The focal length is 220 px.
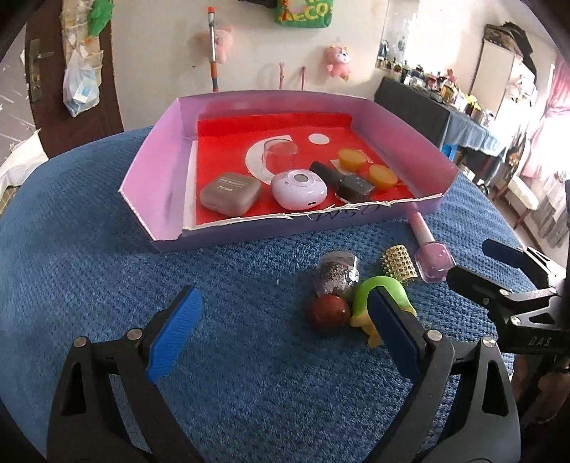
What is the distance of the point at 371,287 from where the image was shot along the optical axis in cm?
13.1

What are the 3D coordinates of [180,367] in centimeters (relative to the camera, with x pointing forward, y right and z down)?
(10.8, -6.5, 8.9)

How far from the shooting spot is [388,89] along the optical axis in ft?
3.94

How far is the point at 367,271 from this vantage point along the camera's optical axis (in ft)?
0.56

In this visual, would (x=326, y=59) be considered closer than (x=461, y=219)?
No

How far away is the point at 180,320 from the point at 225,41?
1.31 meters

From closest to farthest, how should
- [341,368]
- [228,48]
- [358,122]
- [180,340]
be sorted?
[180,340], [341,368], [358,122], [228,48]

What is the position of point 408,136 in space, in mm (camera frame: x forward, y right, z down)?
(255, 177, -127)

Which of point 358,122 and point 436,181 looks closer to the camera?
point 436,181

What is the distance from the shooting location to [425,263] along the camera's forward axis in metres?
0.17

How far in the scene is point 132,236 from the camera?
0.17 meters

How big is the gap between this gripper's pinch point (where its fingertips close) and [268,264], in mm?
38

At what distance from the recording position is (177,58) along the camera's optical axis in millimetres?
889

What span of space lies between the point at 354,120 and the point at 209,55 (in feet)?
3.73

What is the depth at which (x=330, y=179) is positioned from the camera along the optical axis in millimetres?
230

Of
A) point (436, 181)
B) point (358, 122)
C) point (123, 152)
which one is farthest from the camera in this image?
point (358, 122)

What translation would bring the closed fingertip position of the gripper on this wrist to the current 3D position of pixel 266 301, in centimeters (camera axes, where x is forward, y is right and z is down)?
(1.7, -1.1, 1.6)

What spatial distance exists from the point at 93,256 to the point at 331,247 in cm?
22.2

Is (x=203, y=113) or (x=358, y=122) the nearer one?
(x=203, y=113)

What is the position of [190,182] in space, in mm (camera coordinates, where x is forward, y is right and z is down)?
(227, -102, -50)

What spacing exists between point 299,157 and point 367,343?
9.04 inches

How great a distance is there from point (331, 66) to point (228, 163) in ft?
4.25

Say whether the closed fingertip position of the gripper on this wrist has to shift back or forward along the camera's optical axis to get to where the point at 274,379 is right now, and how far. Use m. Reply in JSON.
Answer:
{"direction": "back", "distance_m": 0.019}

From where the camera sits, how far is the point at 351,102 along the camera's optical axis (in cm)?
31.9

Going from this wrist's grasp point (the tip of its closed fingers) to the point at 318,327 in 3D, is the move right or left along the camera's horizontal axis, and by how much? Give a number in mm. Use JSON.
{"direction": "right", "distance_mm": 22}

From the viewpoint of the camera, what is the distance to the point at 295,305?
147 millimetres

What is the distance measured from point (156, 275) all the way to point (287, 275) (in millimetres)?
103
